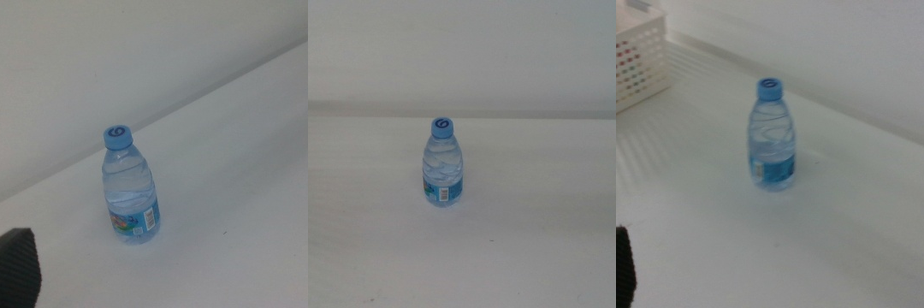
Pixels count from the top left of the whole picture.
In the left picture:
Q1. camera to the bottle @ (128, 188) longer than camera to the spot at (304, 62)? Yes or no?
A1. no

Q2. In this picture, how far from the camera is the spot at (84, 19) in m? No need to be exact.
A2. 0.64 m

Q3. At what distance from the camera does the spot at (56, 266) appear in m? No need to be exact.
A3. 0.53 m

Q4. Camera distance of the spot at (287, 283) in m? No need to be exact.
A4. 0.45 m

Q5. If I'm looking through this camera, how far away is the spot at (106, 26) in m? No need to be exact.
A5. 0.66 m

